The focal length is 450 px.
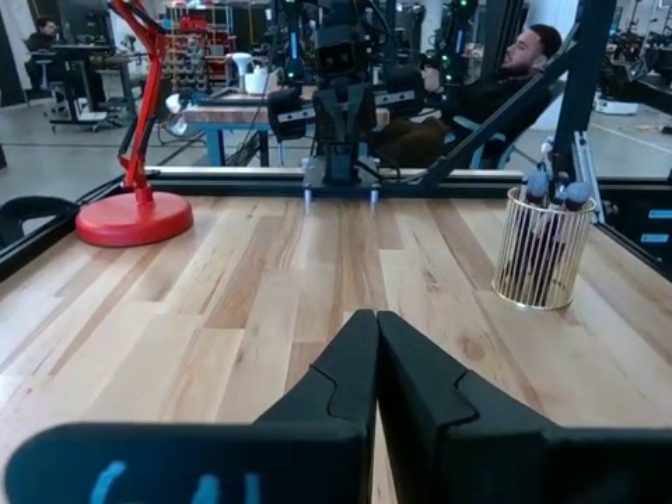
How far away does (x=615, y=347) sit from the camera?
38.4 cm

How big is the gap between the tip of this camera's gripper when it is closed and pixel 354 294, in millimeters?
356

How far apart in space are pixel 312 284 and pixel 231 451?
1.471ft

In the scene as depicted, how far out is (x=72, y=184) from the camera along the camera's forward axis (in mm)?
3395

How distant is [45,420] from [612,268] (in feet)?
1.868

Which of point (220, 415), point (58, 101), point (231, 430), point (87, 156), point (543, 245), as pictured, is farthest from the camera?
point (58, 101)

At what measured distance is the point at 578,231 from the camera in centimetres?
40.8

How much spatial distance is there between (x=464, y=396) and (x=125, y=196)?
686mm

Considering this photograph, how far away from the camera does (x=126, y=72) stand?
14.239 feet

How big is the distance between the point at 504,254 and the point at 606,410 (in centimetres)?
18.0

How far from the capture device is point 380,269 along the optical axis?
51.8 centimetres

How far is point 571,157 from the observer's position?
0.700 meters

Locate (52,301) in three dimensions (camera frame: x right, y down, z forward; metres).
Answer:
(-0.280, 0.049, 0.447)

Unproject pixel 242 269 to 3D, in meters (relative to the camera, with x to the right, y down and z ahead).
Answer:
(-0.105, 0.020, 0.515)

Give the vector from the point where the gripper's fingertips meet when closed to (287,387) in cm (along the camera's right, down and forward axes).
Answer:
(-4.7, 8.1, 23.0)

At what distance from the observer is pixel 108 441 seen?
3.4cm

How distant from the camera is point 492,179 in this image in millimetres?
792

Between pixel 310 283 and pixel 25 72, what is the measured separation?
5.294 meters

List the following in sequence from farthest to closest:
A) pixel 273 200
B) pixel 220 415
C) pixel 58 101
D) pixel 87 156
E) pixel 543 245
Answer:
1. pixel 58 101
2. pixel 87 156
3. pixel 273 200
4. pixel 543 245
5. pixel 220 415

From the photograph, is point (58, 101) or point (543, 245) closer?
point (543, 245)

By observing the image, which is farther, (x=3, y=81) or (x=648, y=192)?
(x=3, y=81)

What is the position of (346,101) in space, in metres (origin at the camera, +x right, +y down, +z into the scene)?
(0.013, -0.184, 0.556)

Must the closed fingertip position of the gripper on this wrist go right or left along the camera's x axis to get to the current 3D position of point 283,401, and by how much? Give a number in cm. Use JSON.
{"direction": "left", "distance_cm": 1.9}

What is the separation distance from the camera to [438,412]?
62 mm

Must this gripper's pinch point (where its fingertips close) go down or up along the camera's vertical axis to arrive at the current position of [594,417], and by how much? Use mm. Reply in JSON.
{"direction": "down", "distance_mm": 96}

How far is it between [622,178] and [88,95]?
4806 millimetres

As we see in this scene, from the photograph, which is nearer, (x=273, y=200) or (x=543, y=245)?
(x=543, y=245)
